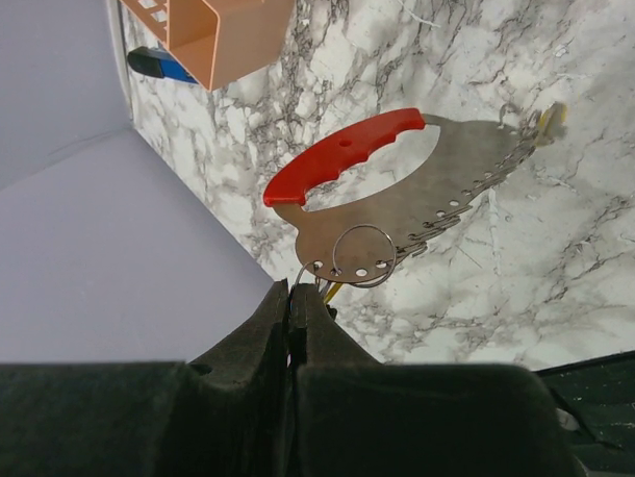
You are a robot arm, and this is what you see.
the spot at pixel (373, 274) / the spot at pixel (33, 297) distance (metres) = 0.709
dist the spot at pixel (226, 355) to the spot at pixel (146, 300) (metres) = 0.692
depth order the spot at pixel (489, 377) vs the spot at pixel (534, 318) - farther = spot at pixel (534, 318)
distance camera to the spot at pixel (33, 297) (metres) = 0.658
distance between the spot at pixel (534, 318) and the spot at pixel (269, 416) (metres) = 0.386
the spot at pixel (146, 300)-the spot at pixel (373, 274) closer to camera = spot at pixel (373, 274)
the spot at pixel (226, 355) z distance from camera (metres) = 0.082
camera-to-spot at pixel (269, 416) distance (metres) = 0.065
